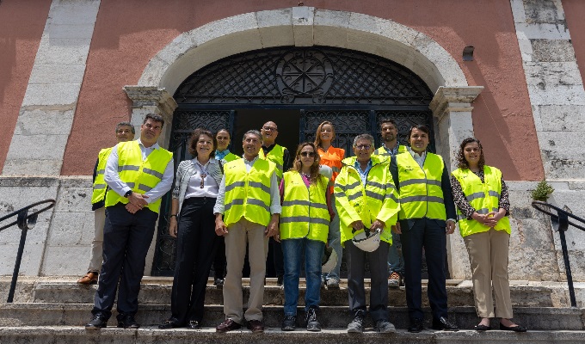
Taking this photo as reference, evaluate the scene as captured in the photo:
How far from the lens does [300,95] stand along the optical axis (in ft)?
22.9

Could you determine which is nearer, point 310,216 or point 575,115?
point 310,216

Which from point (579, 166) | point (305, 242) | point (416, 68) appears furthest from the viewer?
point (416, 68)

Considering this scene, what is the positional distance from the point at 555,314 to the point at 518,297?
0.53m

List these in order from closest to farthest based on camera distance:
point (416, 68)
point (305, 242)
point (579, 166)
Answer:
point (305, 242)
point (579, 166)
point (416, 68)

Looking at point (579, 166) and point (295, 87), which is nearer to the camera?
point (579, 166)

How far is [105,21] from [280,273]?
4.91m

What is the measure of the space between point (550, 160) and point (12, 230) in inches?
265

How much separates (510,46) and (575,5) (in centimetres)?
127

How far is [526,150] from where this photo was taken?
19.7 ft

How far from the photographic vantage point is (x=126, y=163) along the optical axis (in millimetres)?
3922

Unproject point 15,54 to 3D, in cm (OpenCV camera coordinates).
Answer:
(-399, -169, 668)

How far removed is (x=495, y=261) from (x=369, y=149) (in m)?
1.35

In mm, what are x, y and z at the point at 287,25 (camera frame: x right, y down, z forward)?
(-70, -2167, 6844)

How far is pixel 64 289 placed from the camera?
436 cm

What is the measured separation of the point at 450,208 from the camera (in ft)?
13.0

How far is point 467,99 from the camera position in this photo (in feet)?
20.3

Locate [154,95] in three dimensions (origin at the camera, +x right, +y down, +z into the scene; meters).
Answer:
(-1.88, -1.04, 6.31)

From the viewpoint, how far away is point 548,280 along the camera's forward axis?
527cm

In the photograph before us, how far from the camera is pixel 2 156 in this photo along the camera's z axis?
610cm

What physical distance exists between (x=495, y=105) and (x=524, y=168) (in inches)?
37.2

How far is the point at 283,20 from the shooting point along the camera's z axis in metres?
6.86

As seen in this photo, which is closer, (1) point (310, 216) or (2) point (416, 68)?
(1) point (310, 216)
